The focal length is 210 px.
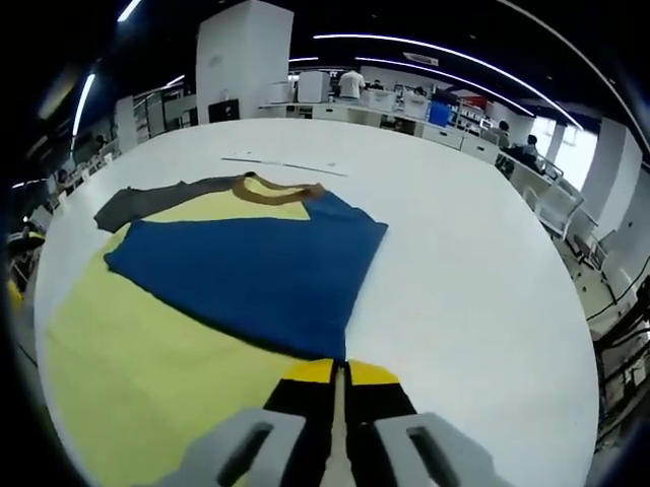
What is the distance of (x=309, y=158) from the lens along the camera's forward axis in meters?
0.388

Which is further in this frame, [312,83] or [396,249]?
[312,83]

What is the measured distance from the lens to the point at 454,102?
367.1 centimetres

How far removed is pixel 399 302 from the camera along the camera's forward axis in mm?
162

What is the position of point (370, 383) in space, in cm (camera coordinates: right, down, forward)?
(1.5, 5.5, 8.3)

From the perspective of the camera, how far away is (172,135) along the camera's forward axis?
86.0 centimetres

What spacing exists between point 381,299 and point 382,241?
7.2 cm

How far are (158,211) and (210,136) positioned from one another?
0.614 meters

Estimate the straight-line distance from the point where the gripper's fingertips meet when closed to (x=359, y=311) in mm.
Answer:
31

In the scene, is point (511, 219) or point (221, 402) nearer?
point (221, 402)

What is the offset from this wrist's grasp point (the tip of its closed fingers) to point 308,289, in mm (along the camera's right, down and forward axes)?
(-32, -33, 27)

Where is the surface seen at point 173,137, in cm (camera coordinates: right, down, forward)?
(-90.7, -68.1, 78.2)

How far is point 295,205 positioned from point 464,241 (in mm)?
212

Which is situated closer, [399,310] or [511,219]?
[399,310]

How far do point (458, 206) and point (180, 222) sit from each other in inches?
15.86

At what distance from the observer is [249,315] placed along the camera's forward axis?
0.445ft

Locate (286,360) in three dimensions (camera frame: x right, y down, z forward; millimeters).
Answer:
(-31, 63, 120)

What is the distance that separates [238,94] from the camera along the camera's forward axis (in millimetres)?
1832

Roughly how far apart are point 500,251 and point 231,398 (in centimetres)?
32.5

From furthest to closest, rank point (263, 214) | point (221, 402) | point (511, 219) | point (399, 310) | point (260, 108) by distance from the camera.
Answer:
point (260, 108), point (511, 219), point (263, 214), point (399, 310), point (221, 402)

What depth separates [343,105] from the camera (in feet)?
5.898

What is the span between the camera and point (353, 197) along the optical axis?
279 mm

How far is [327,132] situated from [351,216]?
0.521 m

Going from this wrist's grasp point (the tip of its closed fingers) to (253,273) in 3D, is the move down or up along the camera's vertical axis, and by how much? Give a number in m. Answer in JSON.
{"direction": "up", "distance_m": 0.044}

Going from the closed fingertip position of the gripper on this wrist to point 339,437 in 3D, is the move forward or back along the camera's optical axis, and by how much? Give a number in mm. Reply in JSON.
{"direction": "back", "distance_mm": 43}

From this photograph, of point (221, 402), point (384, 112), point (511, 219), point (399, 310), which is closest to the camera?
point (221, 402)

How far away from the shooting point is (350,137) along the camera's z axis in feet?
1.863
